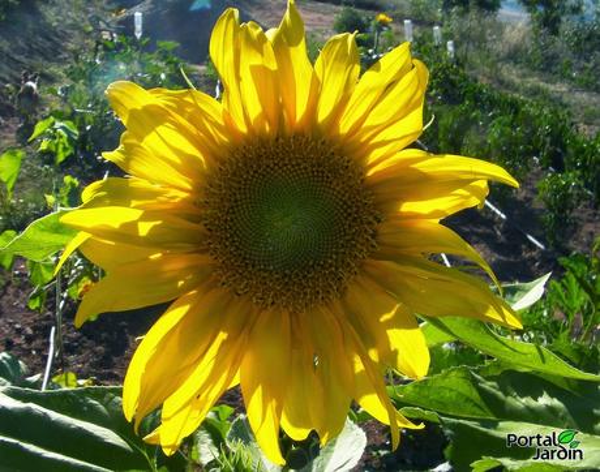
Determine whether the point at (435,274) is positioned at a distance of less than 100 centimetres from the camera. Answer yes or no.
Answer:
Yes.
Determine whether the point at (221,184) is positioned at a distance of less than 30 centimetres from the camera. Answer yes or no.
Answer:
No.
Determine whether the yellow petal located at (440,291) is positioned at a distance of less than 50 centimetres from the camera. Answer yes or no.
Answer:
No.
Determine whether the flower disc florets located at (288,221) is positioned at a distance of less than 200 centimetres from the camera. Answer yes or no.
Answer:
Yes.
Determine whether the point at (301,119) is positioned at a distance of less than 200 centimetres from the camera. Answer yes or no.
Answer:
Yes.
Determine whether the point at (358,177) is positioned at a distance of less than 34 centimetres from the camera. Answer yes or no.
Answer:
No.
